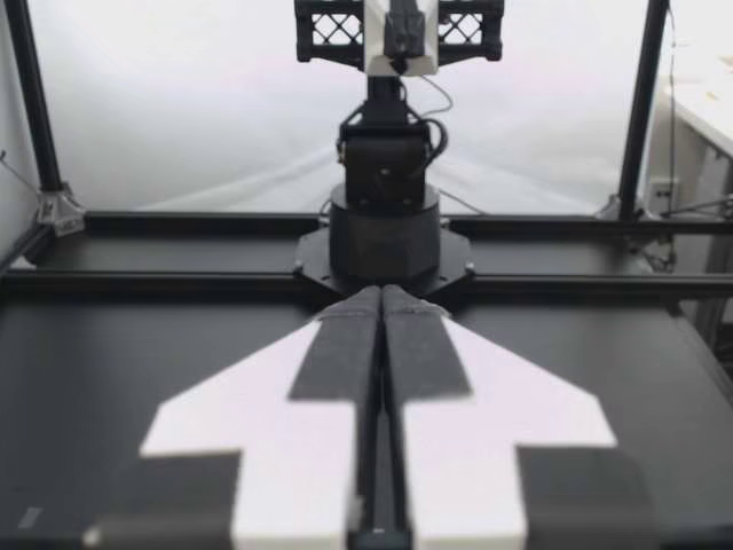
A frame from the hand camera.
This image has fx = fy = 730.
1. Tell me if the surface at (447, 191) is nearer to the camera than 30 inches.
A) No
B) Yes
A
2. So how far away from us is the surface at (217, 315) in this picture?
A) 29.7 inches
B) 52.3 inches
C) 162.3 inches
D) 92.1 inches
A
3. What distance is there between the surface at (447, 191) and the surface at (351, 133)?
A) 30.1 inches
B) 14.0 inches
B
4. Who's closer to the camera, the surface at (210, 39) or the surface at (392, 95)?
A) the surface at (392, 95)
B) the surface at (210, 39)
A
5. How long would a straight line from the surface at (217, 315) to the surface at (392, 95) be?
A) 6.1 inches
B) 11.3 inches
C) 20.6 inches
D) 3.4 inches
B
